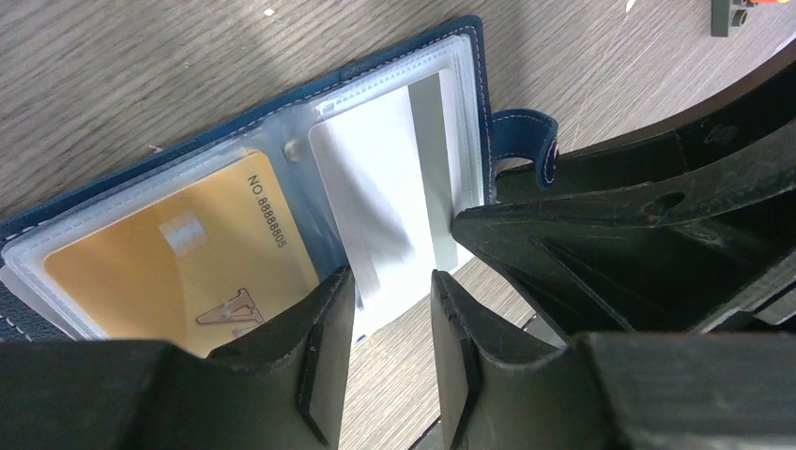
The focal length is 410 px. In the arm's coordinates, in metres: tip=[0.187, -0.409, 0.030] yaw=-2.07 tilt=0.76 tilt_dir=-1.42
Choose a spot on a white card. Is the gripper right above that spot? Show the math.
White card: at (380, 197)
Going straight down, the gripper lands at: (377, 267)
Gap right in the picture ≈ 0.000 m
Gap up in the picture ≈ 0.029 m
Picture right, in the arm's axes = (cos(yaw), sin(yaw)) = (cos(-2.07), sin(-2.07)) = (-0.479, -0.878)
Picture up, in the arm's axes = (-sin(yaw), cos(yaw)) = (0.878, -0.479)
Move = gap right × picture right + gap up × picture up = 0.000 × (-0.479, -0.878) + 0.029 × (0.878, -0.479) = (0.025, -0.014) m
Goal = tip + move = (0.187, -0.409) + (0.025, -0.014) = (0.212, -0.423) m
Distance to move = √(0.025² + (-0.014)²) = 0.029 m
Lined up (within 0.02 m)? 0.029 ≥ 0.02, so no
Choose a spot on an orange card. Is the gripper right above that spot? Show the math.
Orange card: at (178, 253)
Going straight down, the gripper lands at: (377, 267)
Gap right in the picture ≈ -0.064 m
Gap up in the picture ≈ 0.027 m
Picture right, in the arm's axes = (cos(yaw), sin(yaw)) = (cos(-2.07), sin(-2.07)) = (-0.479, -0.878)
Picture up, in the arm's axes = (-sin(yaw), cos(yaw)) = (0.878, -0.479)
Move = gap right × picture right + gap up × picture up = -0.064 × (-0.479, -0.878) + 0.027 × (0.878, -0.479) = (0.054, 0.043) m
Goal = tip + move = (0.187, -0.409) + (0.054, 0.043) = (0.241, -0.366) m
Distance to move = √(0.054² + 0.043²) = 0.069 m
Lined up (within 0.02 m)? 0.069 ≥ 0.02, so no
